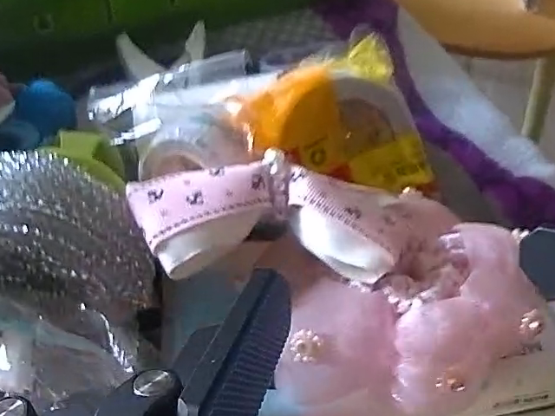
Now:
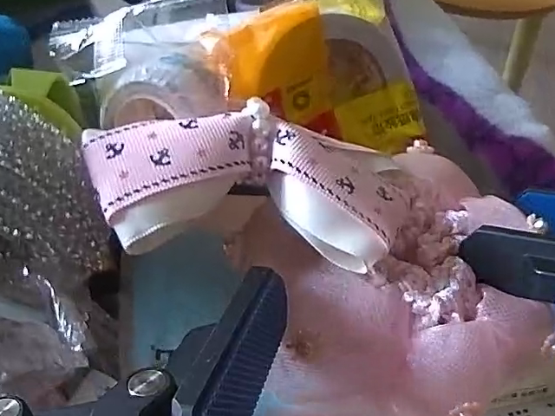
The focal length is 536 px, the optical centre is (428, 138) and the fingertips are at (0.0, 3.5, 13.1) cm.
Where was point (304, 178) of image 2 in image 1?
[317, 207]
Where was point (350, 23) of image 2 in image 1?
[360, 85]
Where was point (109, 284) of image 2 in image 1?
[154, 320]
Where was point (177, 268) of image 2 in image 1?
[213, 301]
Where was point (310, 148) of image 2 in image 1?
[322, 184]
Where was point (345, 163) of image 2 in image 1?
[353, 196]
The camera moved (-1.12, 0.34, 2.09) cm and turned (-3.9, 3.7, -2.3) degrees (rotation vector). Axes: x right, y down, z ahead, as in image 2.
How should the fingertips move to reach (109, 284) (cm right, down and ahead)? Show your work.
Same point in image 1: (154, 320)
Lens distortion: too large to triangulate
Estimated depth ≈ 13.1 cm
Right of the camera ≈ -9.2 cm
Down from the camera ≈ 4.2 cm
From the fingertips = (right, down, depth) - fingertips = (-9.2, 4.2, 13.1) - (0.0, 3.5, 13.1) = (-9.2, 0.7, 0.0) cm
Would closing now pinch that exact spot? no
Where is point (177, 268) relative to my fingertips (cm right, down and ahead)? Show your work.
Same point in image 1: (213, 301)
Lens distortion: too large to triangulate
Estimated depth ≈ 13.4 cm
Right of the camera ≈ -7.0 cm
Down from the camera ≈ 3.6 cm
From the fingertips = (right, down, depth) - fingertips = (-7.0, 3.6, 13.4) - (0.0, 3.5, 13.1) = (-7.0, 0.1, 0.3) cm
Would closing now pinch that exact spot? no
